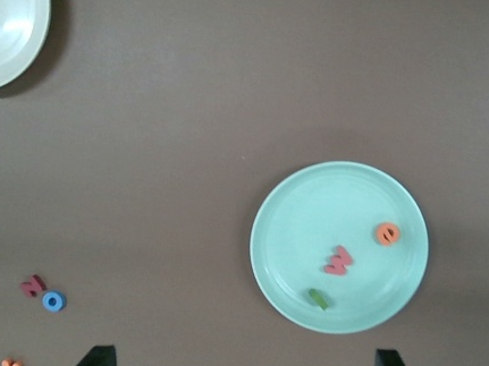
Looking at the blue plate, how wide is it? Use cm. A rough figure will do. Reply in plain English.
About 20cm.
